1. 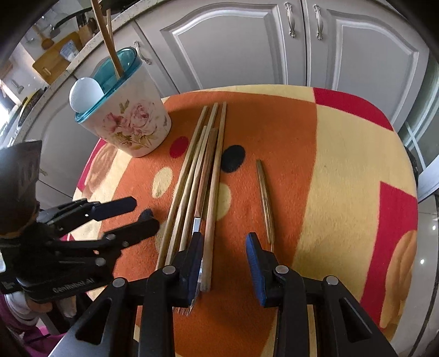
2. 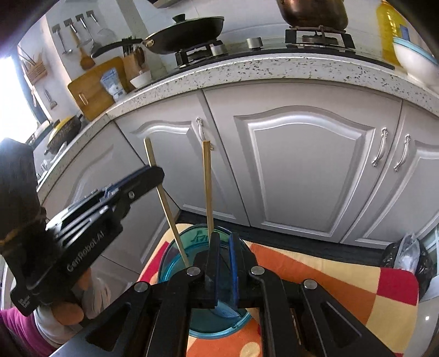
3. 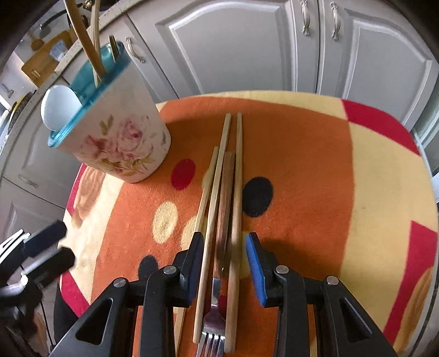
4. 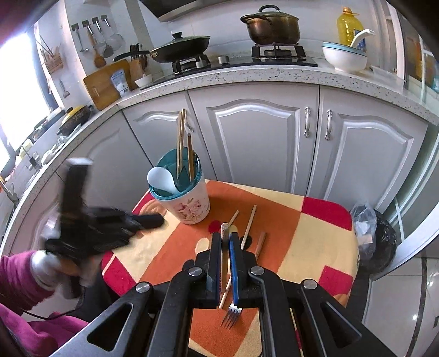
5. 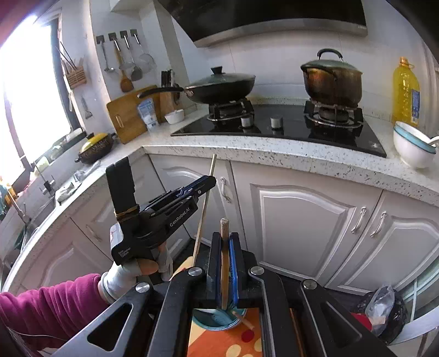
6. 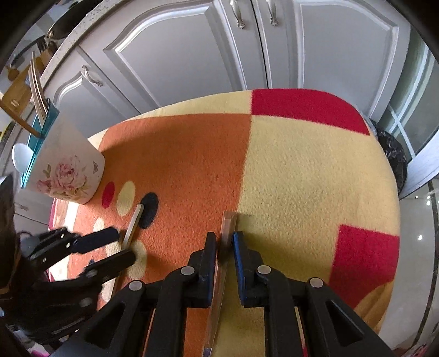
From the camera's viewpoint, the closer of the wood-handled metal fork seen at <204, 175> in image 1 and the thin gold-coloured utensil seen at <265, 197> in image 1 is the thin gold-coloured utensil.
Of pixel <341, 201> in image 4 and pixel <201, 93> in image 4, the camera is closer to pixel <201, 93> in image 4.
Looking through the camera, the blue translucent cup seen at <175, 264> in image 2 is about 0.192 m away.
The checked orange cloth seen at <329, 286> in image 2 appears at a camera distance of 0.206 m.
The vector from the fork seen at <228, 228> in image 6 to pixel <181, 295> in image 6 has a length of 0.067 m.
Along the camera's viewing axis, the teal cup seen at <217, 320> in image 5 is 0.285 m out.
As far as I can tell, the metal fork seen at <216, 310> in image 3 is 0.115 m from the camera.
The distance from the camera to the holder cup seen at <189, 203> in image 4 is 0.333 m.
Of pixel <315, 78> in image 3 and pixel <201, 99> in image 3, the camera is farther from pixel <315, 78> in image 3.
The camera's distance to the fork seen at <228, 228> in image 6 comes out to 0.123 m.
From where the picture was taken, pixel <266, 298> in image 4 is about 0.057 m away.
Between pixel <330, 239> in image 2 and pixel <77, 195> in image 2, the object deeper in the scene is pixel <330, 239> in image 2.
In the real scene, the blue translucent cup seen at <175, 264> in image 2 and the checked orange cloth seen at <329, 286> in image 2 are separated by 0.242 m, point to point.
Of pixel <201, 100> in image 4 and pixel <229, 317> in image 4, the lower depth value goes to pixel <229, 317> in image 4.
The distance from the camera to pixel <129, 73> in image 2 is 0.656 m.
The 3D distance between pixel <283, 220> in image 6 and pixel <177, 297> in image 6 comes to 0.092 m.
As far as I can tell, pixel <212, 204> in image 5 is 0.706 m from the camera.
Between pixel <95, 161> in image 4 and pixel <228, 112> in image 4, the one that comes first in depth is pixel <228, 112> in image 4.
